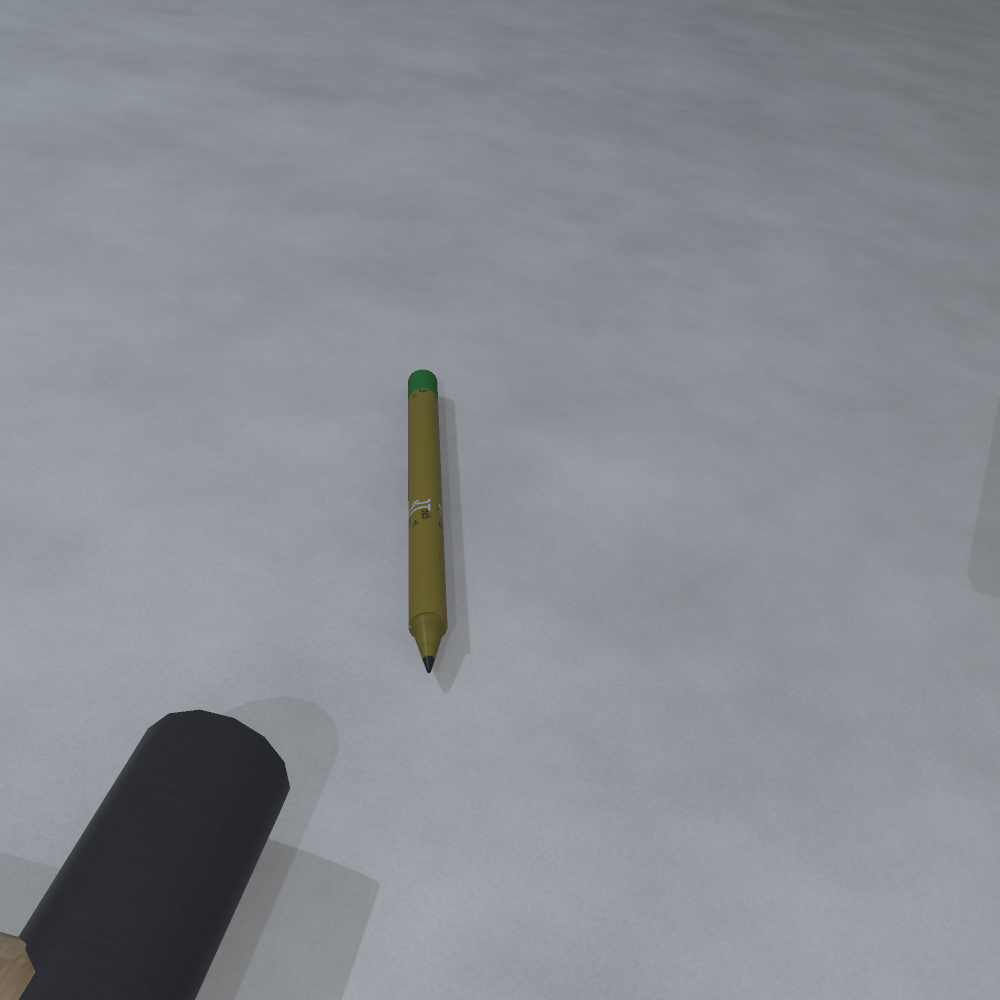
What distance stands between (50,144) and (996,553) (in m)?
0.368

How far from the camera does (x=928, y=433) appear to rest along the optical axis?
39.7 cm

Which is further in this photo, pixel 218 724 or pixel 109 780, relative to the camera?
pixel 109 780

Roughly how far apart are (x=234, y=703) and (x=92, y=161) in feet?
0.968

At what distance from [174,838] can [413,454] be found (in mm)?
152

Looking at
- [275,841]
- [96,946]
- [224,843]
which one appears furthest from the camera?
[275,841]

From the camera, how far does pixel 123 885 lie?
6.98 inches

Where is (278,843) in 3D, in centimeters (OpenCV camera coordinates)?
(-3.9, 6.1, 22.1)

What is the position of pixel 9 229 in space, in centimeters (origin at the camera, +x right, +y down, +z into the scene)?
(-16.1, -8.9, 40.8)

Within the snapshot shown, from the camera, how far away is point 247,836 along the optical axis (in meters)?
0.197

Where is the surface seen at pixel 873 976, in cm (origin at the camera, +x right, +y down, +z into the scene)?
(6.6, 8.4, 21.9)

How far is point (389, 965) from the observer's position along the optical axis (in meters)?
0.204

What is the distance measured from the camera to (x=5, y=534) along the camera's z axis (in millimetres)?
279

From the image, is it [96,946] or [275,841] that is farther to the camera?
[275,841]

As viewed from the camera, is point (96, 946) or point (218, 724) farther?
point (218, 724)

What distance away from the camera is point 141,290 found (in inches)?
15.28

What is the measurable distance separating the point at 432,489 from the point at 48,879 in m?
0.134

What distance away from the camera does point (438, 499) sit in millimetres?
306

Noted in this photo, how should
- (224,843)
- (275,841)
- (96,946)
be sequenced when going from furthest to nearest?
(275,841)
(224,843)
(96,946)

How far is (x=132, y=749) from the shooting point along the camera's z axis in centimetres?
23.3

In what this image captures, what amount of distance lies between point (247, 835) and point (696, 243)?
36.5 centimetres

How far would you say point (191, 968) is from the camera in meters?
0.177

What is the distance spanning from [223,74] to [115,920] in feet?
1.612
